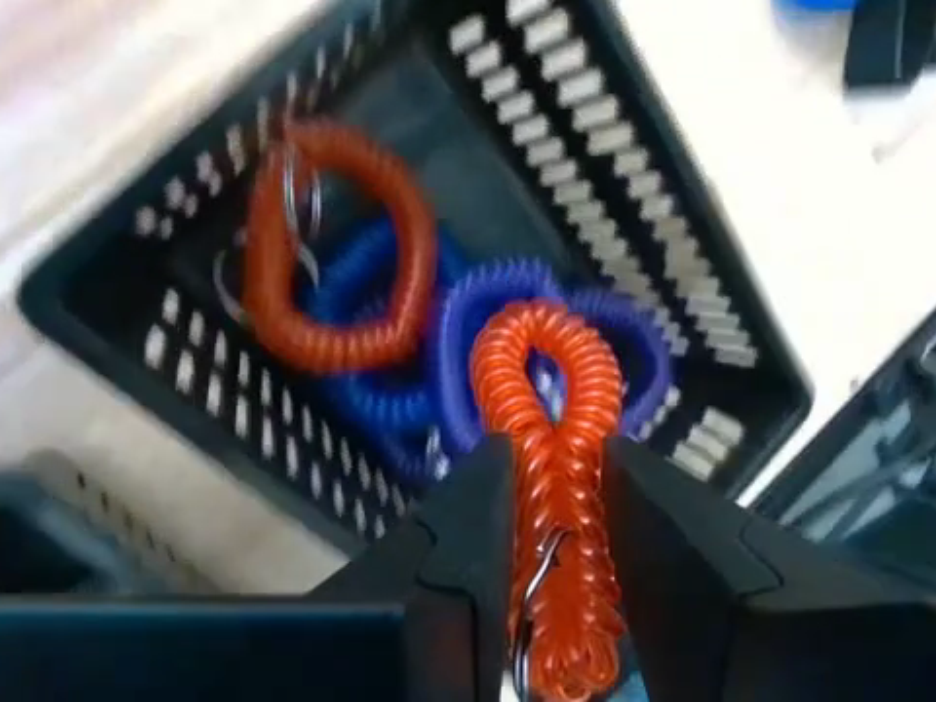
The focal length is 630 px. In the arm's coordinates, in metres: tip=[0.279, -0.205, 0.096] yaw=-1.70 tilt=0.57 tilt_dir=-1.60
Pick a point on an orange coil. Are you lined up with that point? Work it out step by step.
Orange coil: at (326, 350)
Spot straight below the gripper: (413, 381)
Error right in the image ≈ -0.020 m
Error up in the image ≈ 0.011 m
Image right, in the arm's axes = (cos(yaw), sin(yaw)) = (cos(-1.70), sin(-1.70)) = (-0.129, -0.992)
Image up, in the arm's axes = (-sin(yaw), cos(yaw)) = (0.992, -0.129)
Move = error right * image right + error up * image up = -0.020 * (-0.129, -0.992) + 0.011 * (0.992, -0.129) = (0.013, 0.018) m
Goal = tip + move = (0.279, -0.205) + (0.013, 0.018) = (0.292, -0.187) m
Distance to move = sqrt(0.013^2 + 0.018^2) = 0.022 m
Lined up (within 0.02 m)? 0.022 >= 0.02, so no
